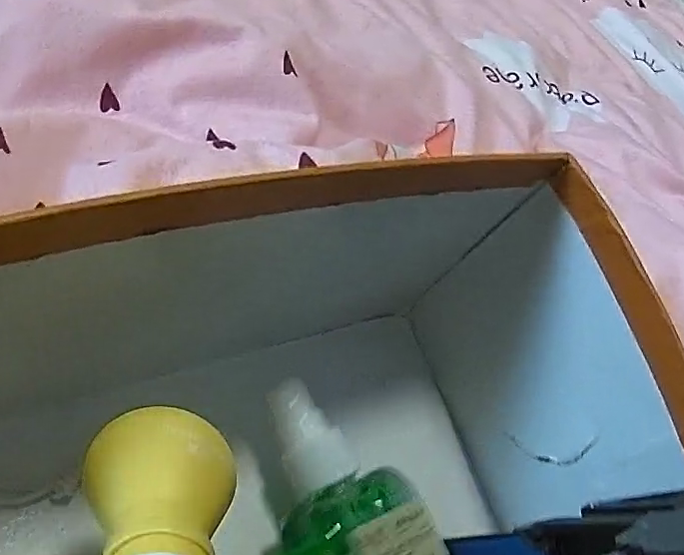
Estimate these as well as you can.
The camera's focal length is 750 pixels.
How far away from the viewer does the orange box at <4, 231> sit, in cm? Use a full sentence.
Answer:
The estimated depth of the orange box at <4, 231> from the camera is 13 cm.
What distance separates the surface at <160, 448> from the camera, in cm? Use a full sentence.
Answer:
The distance between the lens and the surface at <160, 448> is 16 cm.
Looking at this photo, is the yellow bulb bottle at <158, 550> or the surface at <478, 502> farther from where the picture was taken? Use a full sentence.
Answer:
Between the yellow bulb bottle at <158, 550> and the surface at <478, 502>, the object deeper in the scene is the surface at <478, 502>.
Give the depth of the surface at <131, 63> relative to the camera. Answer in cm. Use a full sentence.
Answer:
Measured from the camera, the surface at <131, 63> is 36 cm away.
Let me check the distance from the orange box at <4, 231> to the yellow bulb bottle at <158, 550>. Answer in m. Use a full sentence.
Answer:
Measured in 3D, the distance from the orange box at <4, 231> to the yellow bulb bottle at <158, 550> is 0.07 m.
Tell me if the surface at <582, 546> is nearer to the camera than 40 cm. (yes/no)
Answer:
yes
